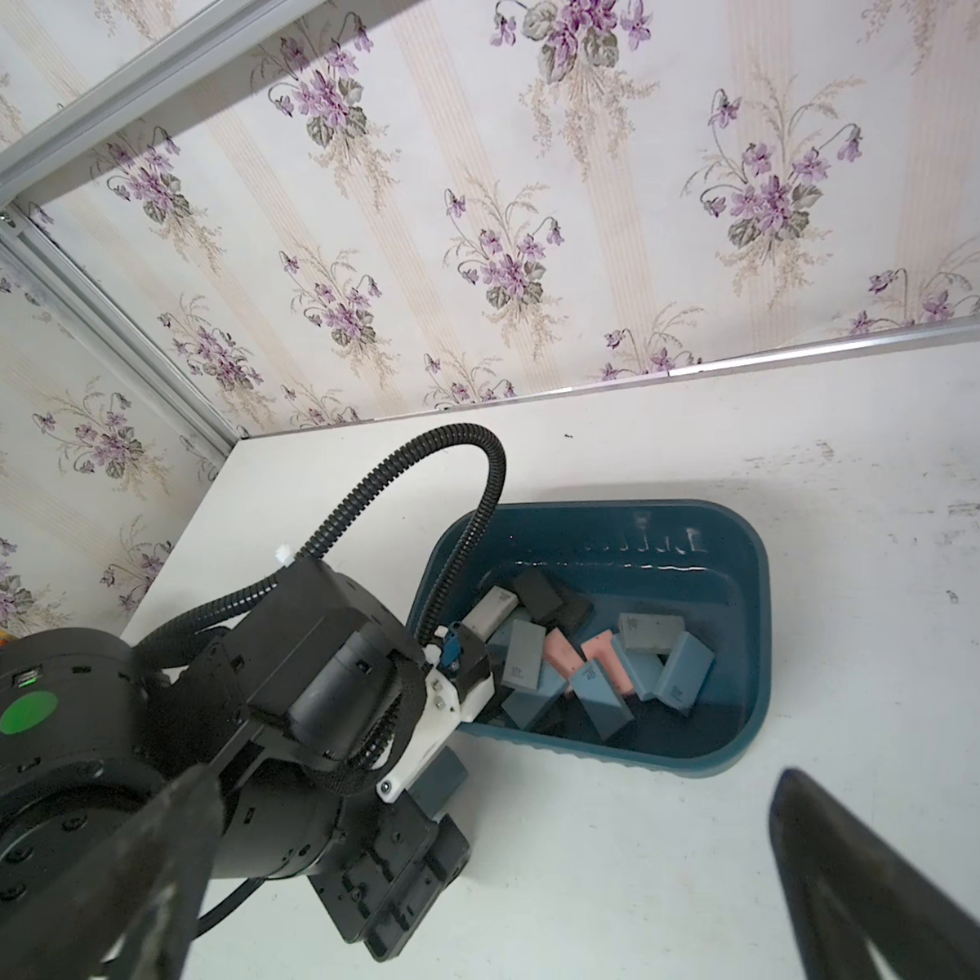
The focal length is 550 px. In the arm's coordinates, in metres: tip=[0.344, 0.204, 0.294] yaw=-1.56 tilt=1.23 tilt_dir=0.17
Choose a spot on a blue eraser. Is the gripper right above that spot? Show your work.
Blue eraser: at (683, 675)
Spot straight below the gripper: (707, 951)
Offset right in the picture: about 0.021 m (as if seen from straight overhead; perspective puts the point's pixel left of the landing spot)
Offset up in the picture: about 0.131 m
Picture right, in the arm's axes = (cos(yaw), sin(yaw)) = (cos(-1.56), sin(-1.56)) = (0.011, -1.000)
Picture up, in the arm's axes = (-sin(yaw), cos(yaw)) = (1.000, 0.011)
Move = offset right * picture right + offset up * picture up = 0.021 * (0.011, -1.000) + 0.131 * (1.000, 0.011) = (0.131, -0.020) m
Goal = tip + move = (0.344, 0.204) + (0.131, -0.020) = (0.475, 0.184) m
Distance to move = sqrt(0.131^2 + (-0.020)^2) = 0.133 m
Lined up (within 0.02 m)? 0.133 >= 0.02, so no
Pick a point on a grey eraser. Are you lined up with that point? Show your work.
Grey eraser: at (525, 651)
Spot straight below the gripper: (707, 951)
Offset right in the picture: about -0.081 m
Offset up in the picture: about 0.159 m
Picture right, in the arm's axes = (cos(yaw), sin(yaw)) = (cos(-1.56), sin(-1.56)) = (0.011, -1.000)
Picture up, in the arm's axes = (-sin(yaw), cos(yaw)) = (1.000, 0.011)
Move = offset right * picture right + offset up * picture up = -0.081 * (0.011, -1.000) + 0.159 * (1.000, 0.011) = (0.158, 0.083) m
Goal = tip + move = (0.344, 0.204) + (0.158, 0.083) = (0.502, 0.287) m
Distance to move = sqrt(0.158^2 + 0.083^2) = 0.178 m
Lined up (within 0.02 m)? 0.178 >= 0.02, so no
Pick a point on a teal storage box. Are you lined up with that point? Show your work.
Teal storage box: at (651, 556)
Spot straight below the gripper: (707, 951)
Offset right in the picture: about 0.017 m (as if seen from straight overhead; perspective puts the point's pixel left of the landing spot)
Offset up in the picture: about 0.221 m
Picture right, in the arm's axes = (cos(yaw), sin(yaw)) = (cos(-1.56), sin(-1.56)) = (0.011, -1.000)
Picture up, in the arm's axes = (-sin(yaw), cos(yaw)) = (1.000, 0.011)
Move = offset right * picture right + offset up * picture up = 0.017 * (0.011, -1.000) + 0.221 * (1.000, 0.011) = (0.221, -0.015) m
Goal = tip + move = (0.344, 0.204) + (0.221, -0.015) = (0.565, 0.189) m
Distance to move = sqrt(0.221^2 + (-0.015)^2) = 0.222 m
Lined up (within 0.02 m)? 0.222 >= 0.02, so no
